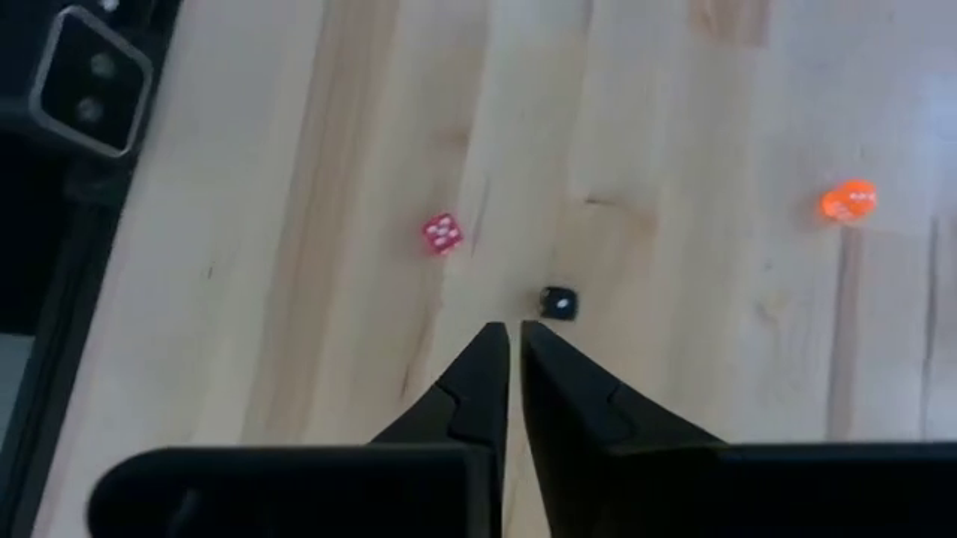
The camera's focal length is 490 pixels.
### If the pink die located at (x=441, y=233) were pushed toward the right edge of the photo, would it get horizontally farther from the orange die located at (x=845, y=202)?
no

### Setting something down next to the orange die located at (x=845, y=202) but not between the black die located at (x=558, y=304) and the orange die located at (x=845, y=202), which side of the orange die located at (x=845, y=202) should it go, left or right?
right

